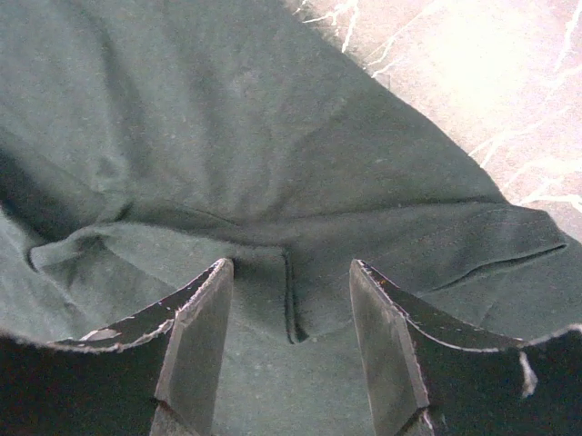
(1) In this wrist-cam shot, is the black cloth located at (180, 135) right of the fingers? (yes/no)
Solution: no
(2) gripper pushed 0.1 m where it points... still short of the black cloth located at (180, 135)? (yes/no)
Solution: no
